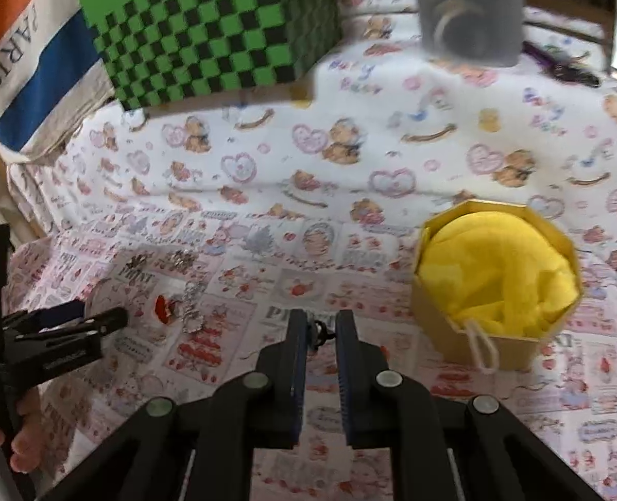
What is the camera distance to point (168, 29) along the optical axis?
15.9 cm

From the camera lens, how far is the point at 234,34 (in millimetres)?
156

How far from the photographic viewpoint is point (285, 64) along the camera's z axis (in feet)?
0.54

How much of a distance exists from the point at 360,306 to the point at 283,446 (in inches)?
6.35

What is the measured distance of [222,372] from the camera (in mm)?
202

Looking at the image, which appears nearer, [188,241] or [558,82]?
[558,82]

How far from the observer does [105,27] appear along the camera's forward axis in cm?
16.2

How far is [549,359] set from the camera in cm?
15.3

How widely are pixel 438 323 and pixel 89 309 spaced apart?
1.020 ft

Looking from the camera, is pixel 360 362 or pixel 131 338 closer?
pixel 360 362

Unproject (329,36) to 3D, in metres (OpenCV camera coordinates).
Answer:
(0.016, -0.174, 0.214)

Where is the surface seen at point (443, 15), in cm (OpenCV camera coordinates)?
(8.6, -15.2, 14.9)

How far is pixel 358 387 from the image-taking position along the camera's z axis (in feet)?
0.25

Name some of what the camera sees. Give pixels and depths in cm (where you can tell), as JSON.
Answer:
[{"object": "small dark trinket", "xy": [320, 330]}, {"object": "yellow-lined box", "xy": [493, 286], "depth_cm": 19.2}]

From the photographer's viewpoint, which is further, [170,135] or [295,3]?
[170,135]

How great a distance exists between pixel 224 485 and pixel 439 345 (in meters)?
0.17

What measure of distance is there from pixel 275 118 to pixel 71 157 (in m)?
0.33

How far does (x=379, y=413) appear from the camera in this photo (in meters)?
0.07
